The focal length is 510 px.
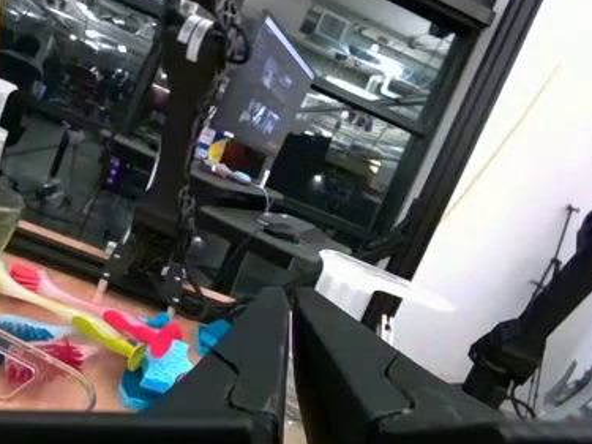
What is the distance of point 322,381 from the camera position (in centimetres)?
7.7

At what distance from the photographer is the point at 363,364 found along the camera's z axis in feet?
0.24

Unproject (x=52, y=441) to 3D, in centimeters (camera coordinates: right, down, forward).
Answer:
(-1.7, 1.6, 3.4)

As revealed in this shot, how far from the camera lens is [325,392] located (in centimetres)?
7.6

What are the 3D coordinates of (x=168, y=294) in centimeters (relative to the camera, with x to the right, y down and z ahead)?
(-19.8, 11.2, 77.0)

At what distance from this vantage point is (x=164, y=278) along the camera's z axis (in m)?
0.77

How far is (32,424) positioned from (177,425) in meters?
0.01

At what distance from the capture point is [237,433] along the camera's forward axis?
0.04 metres

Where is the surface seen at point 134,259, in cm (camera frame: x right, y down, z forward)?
(-24.8, 5.8, 76.0)

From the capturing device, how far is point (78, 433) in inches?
1.35

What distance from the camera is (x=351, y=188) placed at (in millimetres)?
3268

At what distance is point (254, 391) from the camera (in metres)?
0.06

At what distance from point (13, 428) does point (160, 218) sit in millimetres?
718

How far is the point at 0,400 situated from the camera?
396 millimetres
